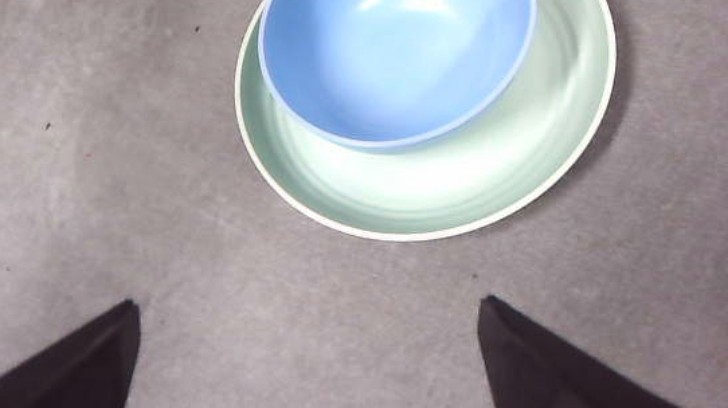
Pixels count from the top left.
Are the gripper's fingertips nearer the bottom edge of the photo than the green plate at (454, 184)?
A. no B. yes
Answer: B
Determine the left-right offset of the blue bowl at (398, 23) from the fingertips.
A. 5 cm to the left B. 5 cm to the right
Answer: B
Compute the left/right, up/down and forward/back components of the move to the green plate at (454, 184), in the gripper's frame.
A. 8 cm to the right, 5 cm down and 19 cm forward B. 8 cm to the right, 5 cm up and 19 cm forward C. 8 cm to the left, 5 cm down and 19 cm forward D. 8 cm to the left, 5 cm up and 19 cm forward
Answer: A
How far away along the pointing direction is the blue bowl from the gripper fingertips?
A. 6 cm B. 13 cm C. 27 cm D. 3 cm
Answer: C
